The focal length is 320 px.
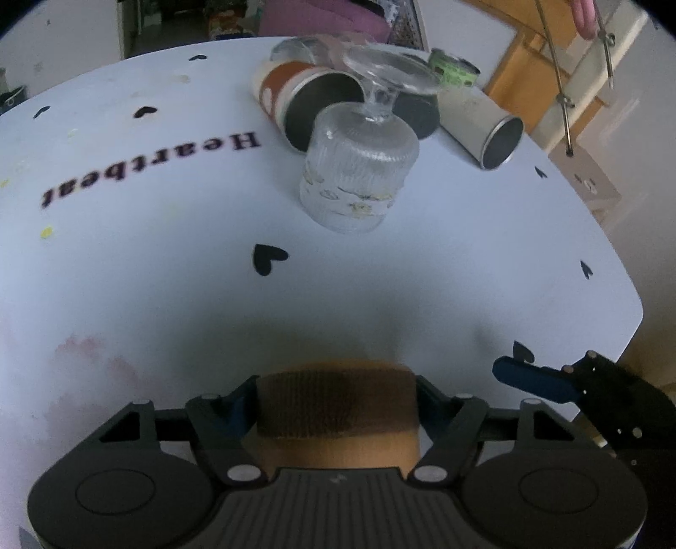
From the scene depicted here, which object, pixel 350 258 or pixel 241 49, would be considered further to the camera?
pixel 241 49

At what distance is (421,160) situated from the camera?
0.297 meters

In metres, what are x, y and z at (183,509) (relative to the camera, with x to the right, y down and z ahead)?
(-0.028, 0.037, 0.044)

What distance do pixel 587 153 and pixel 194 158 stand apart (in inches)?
45.13

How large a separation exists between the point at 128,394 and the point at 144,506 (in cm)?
13.5

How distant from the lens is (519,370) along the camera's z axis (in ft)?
0.534

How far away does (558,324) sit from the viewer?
25.0cm

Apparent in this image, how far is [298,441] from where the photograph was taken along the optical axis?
10.3 cm

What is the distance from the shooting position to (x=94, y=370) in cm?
14.6

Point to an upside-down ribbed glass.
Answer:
(358, 169)

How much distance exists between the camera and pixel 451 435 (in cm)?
7.5

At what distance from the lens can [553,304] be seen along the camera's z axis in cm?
26.0

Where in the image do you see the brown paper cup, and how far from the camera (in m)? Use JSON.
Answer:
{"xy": [338, 416], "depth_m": 0.104}

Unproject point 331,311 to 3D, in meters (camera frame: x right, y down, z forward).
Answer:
(-0.004, 0.002, 0.201)

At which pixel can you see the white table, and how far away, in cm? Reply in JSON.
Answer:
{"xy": [422, 274], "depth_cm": 23.1}

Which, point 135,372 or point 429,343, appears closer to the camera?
point 135,372

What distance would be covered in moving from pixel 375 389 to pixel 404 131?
0.540 feet

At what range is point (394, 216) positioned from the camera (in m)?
0.251

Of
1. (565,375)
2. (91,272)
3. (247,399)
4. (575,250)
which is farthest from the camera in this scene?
(575,250)

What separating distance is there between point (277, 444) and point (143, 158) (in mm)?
264
